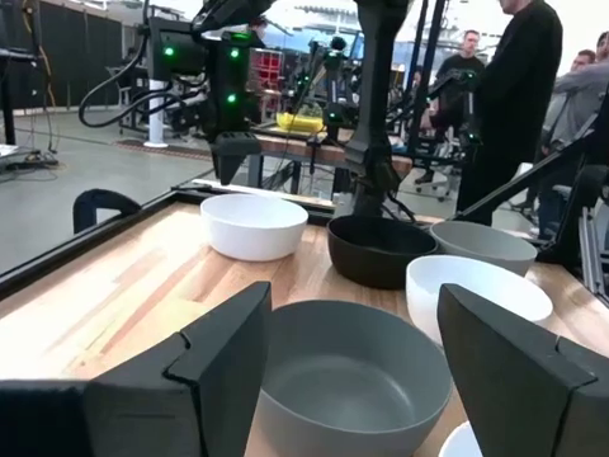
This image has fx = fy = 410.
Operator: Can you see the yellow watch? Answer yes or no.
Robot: no
Operator: Point to any table. Don't guess: give 'N/A' if it isn't shown.
Robot: (107, 286)
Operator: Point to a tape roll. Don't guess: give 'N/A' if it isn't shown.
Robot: N/A
